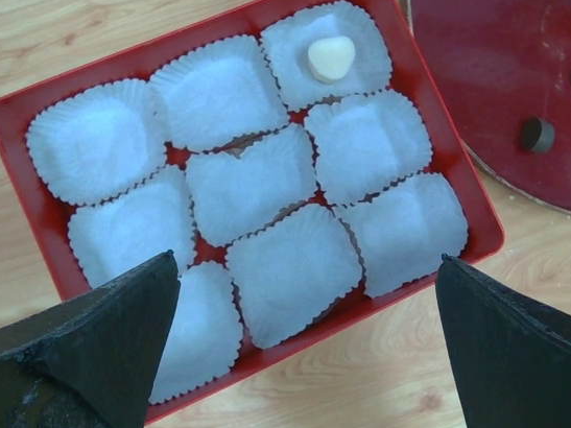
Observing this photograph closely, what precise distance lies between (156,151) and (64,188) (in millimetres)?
62

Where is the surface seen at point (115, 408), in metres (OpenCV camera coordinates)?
(-0.038, 0.044, 0.103)

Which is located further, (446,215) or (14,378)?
(446,215)

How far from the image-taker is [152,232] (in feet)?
0.968

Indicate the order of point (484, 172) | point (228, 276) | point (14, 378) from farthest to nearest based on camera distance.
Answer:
point (484, 172) → point (228, 276) → point (14, 378)

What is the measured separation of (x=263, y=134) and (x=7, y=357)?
0.824 feet

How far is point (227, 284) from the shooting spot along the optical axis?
11.62 inches

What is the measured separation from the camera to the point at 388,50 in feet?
1.019

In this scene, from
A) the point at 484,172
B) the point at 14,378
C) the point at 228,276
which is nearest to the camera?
the point at 14,378

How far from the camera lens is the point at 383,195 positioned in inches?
12.21

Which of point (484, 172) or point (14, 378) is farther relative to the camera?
point (484, 172)

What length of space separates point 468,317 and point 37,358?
0.099 metres

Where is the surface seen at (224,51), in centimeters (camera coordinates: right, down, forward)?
(-4.0, -10.9, 30.4)

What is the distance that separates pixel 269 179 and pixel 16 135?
0.524 feet

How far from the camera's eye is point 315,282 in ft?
0.965

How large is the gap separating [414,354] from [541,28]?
0.879 feet

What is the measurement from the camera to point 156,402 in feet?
0.943

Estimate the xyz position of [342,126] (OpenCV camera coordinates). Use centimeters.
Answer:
(3.9, -5.9, 30.5)

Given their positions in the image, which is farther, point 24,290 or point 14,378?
point 24,290

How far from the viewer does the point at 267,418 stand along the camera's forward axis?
12.21 inches

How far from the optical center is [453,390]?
1.038 feet

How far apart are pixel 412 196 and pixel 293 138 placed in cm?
9.3

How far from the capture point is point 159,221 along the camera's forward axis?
294 millimetres
